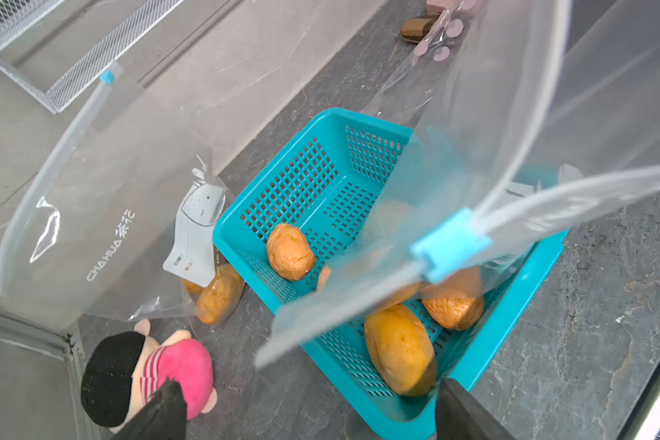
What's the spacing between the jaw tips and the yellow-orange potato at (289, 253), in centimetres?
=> 34.1
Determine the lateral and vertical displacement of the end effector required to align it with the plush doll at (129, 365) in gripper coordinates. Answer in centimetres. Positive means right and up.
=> -23.9, -26.1
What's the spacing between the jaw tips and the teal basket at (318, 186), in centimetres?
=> 43.4
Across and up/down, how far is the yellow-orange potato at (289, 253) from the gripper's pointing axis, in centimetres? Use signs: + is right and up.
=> -2.7, -14.4
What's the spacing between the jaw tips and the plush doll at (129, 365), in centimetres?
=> 42.3
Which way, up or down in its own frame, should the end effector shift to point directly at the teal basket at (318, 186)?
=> down
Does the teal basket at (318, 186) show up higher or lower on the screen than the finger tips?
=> higher
